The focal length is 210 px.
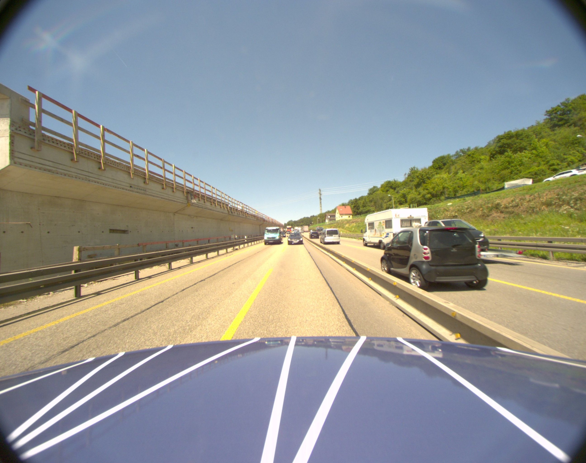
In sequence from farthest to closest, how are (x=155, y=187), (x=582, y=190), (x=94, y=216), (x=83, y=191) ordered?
(x=582, y=190) → (x=155, y=187) → (x=94, y=216) → (x=83, y=191)

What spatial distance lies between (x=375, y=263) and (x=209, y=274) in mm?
7547

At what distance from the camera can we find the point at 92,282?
557 centimetres

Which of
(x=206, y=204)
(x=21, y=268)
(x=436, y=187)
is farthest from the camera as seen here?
(x=436, y=187)

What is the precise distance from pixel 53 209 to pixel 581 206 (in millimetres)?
39578

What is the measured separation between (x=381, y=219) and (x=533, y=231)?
1766cm

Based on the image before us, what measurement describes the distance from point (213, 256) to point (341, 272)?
1065 cm

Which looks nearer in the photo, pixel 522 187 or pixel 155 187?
pixel 155 187

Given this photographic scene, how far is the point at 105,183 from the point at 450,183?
75.6 metres

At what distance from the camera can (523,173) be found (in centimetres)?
4481

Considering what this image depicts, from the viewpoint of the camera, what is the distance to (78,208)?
923 centimetres

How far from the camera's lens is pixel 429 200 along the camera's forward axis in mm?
62280

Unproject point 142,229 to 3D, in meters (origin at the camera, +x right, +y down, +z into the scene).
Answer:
(-9.60, -0.25, 13.04)

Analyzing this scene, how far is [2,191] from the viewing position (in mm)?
6745

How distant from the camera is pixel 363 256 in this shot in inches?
488

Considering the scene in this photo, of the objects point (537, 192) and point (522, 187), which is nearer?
point (537, 192)

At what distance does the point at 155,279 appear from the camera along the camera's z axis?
798cm

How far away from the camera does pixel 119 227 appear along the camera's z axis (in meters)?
11.4

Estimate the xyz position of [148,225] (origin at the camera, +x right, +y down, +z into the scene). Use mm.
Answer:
(-9599, -579, 13579)

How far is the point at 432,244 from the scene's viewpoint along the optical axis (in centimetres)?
448

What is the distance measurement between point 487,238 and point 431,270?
229 cm

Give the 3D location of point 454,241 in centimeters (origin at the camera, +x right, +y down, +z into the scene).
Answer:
(303, 14, 390)

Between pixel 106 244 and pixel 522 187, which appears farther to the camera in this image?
pixel 522 187
